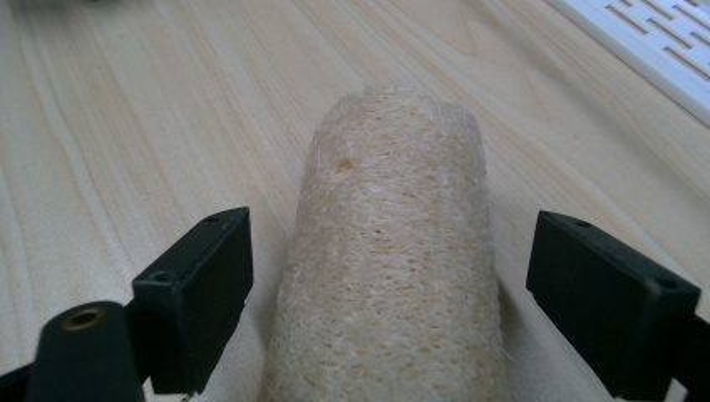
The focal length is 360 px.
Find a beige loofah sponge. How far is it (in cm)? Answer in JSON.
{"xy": [387, 332], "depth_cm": 6.0}
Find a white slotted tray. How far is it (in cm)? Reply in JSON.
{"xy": [653, 30], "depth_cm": 16.1}
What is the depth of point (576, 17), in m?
0.163
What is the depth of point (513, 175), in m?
0.129
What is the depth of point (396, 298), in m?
0.063
